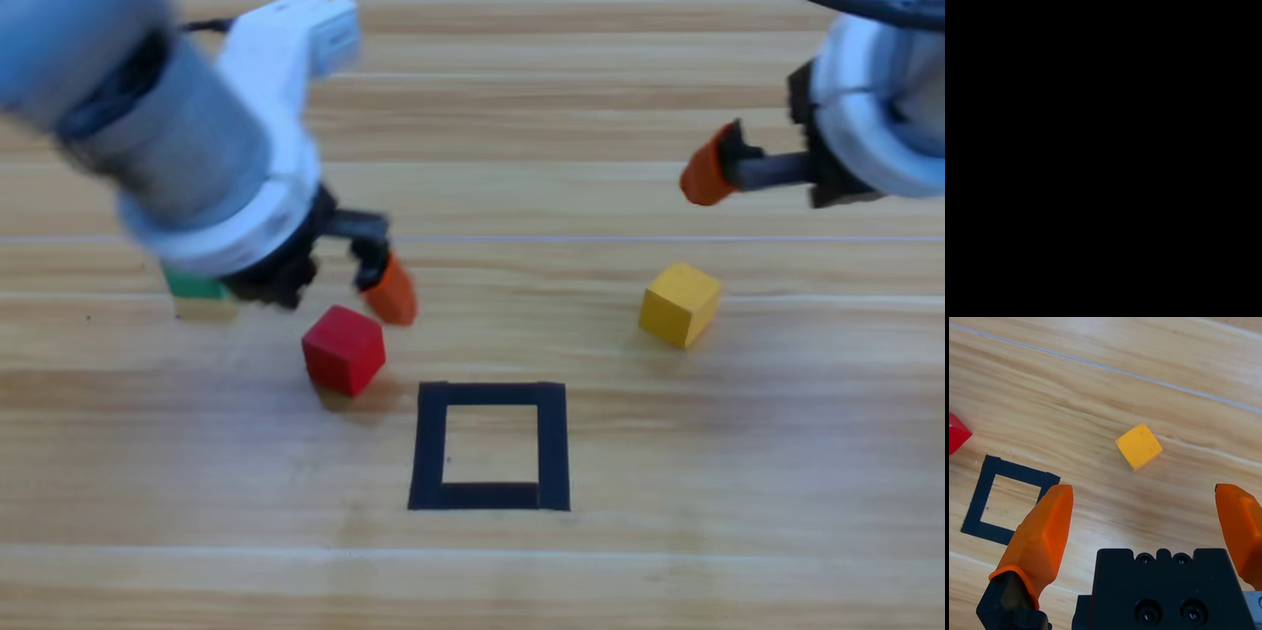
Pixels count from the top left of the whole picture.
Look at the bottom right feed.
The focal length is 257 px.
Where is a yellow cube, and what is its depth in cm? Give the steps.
Position in the image: (1139, 446)
Edges: (1128, 431), (1150, 461)
Size in pixels = sqrt((1150 - 1128)^2 + (461 - 431)^2) = 37 px
True size ≈ 4.2 cm
Depth = focal length * true size / size in pixels = 257 * 4.2 / 37 = 29.2 cm
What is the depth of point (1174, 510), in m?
0.318
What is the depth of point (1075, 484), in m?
0.322
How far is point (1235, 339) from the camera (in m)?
0.332
